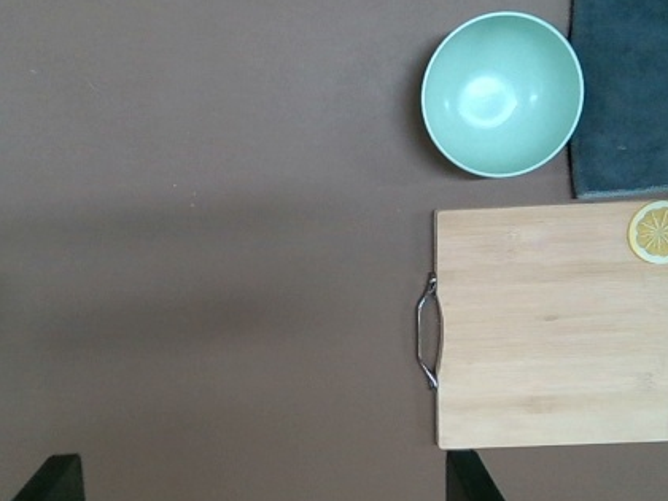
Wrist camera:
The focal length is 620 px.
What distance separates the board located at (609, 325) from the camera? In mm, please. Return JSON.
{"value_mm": 591}
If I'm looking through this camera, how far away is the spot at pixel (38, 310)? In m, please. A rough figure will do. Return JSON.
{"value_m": 0.59}
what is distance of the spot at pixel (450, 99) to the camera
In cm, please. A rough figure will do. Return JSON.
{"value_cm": 55}
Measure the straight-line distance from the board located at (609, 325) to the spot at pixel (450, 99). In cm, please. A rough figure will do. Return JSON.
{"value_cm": 26}
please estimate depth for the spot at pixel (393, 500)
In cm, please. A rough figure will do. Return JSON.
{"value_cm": 63}
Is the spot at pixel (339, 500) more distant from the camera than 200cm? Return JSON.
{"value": false}
